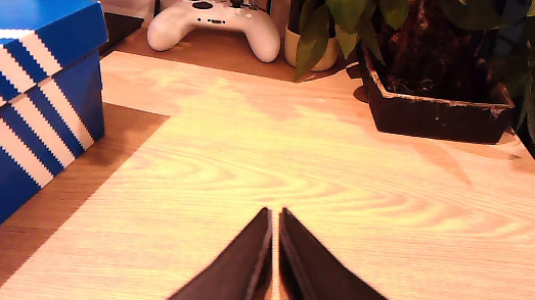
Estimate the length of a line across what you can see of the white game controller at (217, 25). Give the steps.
True size: about 14.9 cm
Edge pixels: (154, 19), (277, 32)
Size in the image = sqrt((277 - 154)^2 + (32 - 19)^2) = 124 px
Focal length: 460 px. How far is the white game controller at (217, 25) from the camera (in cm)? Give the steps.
Depth = focal length * true size / size in the image = 460 * 14.9 / 124 = 55.3 cm
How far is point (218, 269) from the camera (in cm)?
9.4
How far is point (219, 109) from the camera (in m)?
0.457
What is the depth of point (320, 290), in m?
0.086
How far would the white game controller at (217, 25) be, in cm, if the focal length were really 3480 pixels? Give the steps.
Depth = focal length * true size / size in the image = 3480 * 14.9 / 124 = 418.2 cm
